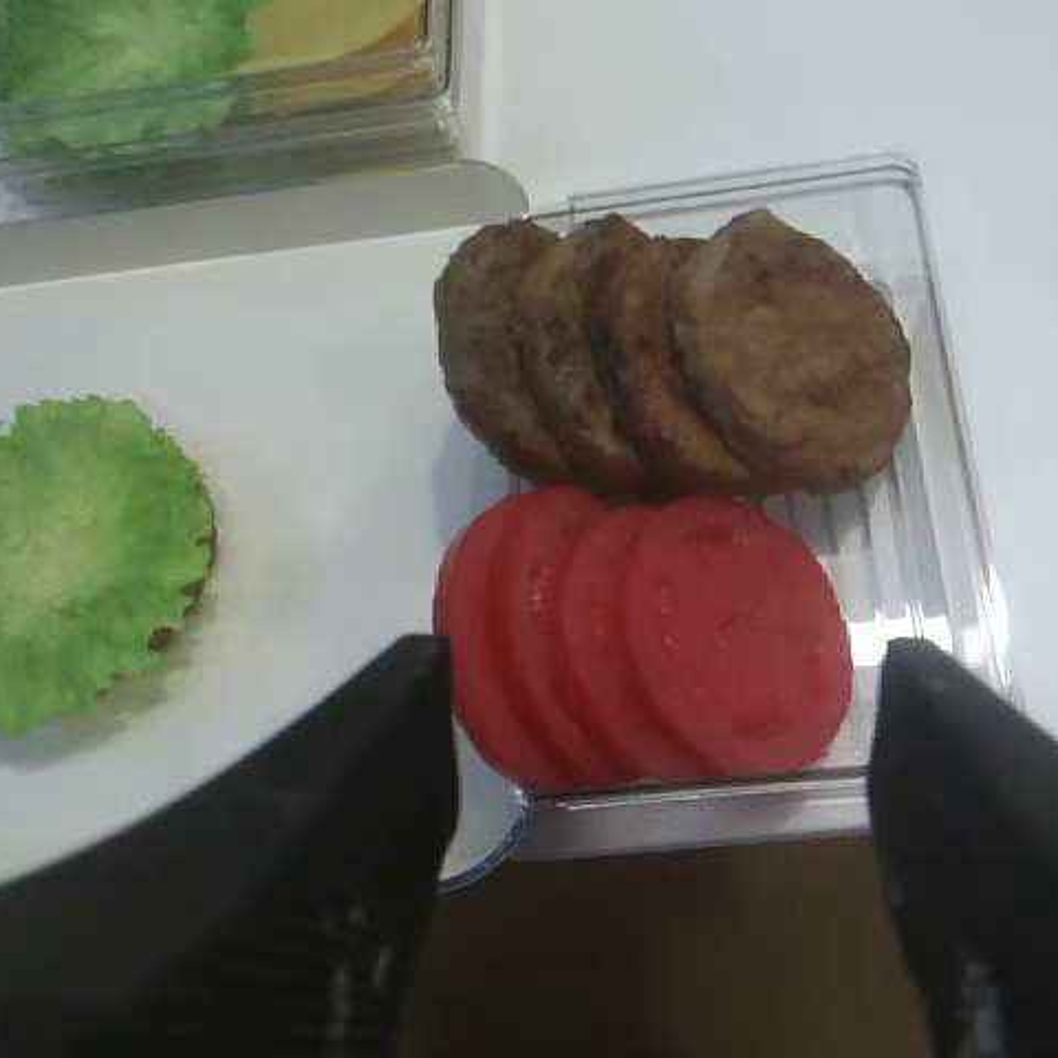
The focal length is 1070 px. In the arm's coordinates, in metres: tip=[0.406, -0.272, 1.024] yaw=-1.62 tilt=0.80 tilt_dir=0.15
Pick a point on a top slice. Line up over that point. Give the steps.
Top slice: at (739, 631)
Spot straight below the gripper: (806, 863)
Gap right in the image ≈ -0.013 m
Gap up in the image ≈ 0.058 m
Image right, in the arm's axes = (cos(yaw), sin(yaw)) = (cos(-1.62), sin(-1.62)) = (-0.049, -0.999)
Image up, in the arm's axes = (-sin(yaw), cos(yaw)) = (0.999, -0.049)
Move = gap right × image right + gap up × image up = -0.013 × (-0.049, -0.999) + 0.058 × (0.999, -0.049) = (0.059, 0.010) m
Target = tip + move = (0.406, -0.272) + (0.059, 0.010) = (0.465, -0.262) m
Distance to move = √(0.059² + 0.010²) = 0.060 m
Lined up before the move (within 0.02 m)? 0.060 ≥ 0.02, so no
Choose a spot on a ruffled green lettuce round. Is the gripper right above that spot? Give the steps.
Ruffled green lettuce round: at (67, 556)
Spot straight below the gripper: (806, 863)
Gap right in the image ≈ -0.232 m
Gap up in the image ≈ 0.094 m
Image right, in the arm's axes = (cos(yaw), sin(yaw)) = (cos(-1.62), sin(-1.62)) = (-0.049, -0.999)
Image up, in the arm's axes = (-sin(yaw), cos(yaw)) = (0.999, -0.049)
Move = gap right × image right + gap up × image up = -0.232 × (-0.049, -0.999) + 0.094 × (0.999, -0.049) = (0.105, 0.227) m
Target = tip + move = (0.406, -0.272) + (0.105, 0.227) = (0.511, -0.045) m
Distance to move = √(0.105² + 0.227²) = 0.250 m
Lined up (within 0.02 m)? 0.250 ≥ 0.02, so no
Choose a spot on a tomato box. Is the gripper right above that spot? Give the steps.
Tomato box: at (946, 530)
Spot straight below the gripper: (806, 863)
Gap right in the image ≈ 0.050 m
Gap up in the image ≈ 0.099 m
Image right, in the arm's axes = (cos(yaw), sin(yaw)) = (cos(-1.62), sin(-1.62)) = (-0.049, -0.999)
Image up, in the arm's axes = (-sin(yaw), cos(yaw)) = (0.999, -0.049)
Move = gap right × image right + gap up × image up = 0.050 × (-0.049, -0.999) + 0.099 × (0.999, -0.049) = (0.096, -0.055) m
Target = tip + move = (0.406, -0.272) + (0.096, -0.055) = (0.502, -0.327) m
Distance to move = √(0.096² + (-0.055)²) = 0.111 m
Lined up (within 0.02 m)? 0.111 ≥ 0.02, so no
